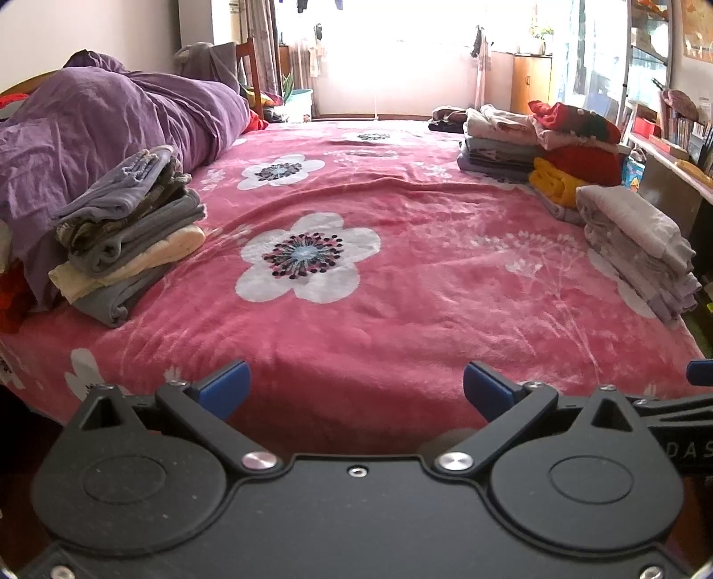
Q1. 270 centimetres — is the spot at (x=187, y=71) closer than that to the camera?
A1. yes

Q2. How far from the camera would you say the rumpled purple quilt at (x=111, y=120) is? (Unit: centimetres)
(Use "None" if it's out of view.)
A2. 47.3 centimetres

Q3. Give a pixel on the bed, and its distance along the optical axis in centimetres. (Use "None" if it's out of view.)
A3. (x=356, y=320), 39.0 centimetres

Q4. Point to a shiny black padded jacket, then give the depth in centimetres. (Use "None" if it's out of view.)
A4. None

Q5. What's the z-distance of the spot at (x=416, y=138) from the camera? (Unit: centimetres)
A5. 101.1 centimetres

